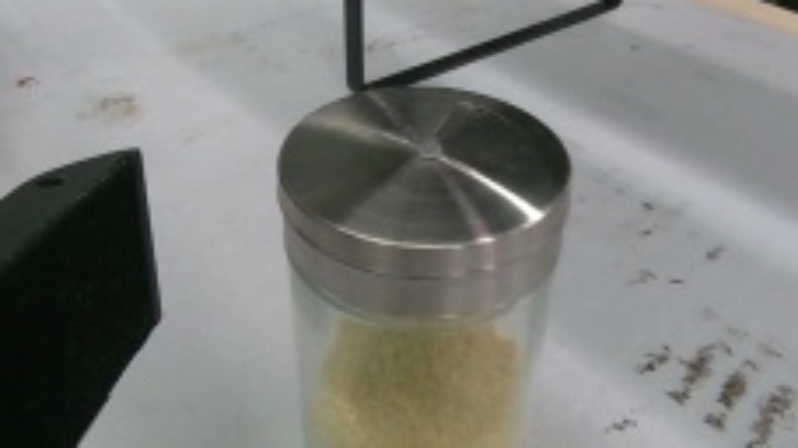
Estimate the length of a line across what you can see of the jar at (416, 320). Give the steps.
Real size ≈ 4.2 cm
Edge pixels: (295, 320), (544, 320)
Apparent size = 544 - 295 = 249 px
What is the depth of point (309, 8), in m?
0.443
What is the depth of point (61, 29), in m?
0.405
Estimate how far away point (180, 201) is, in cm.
27.9
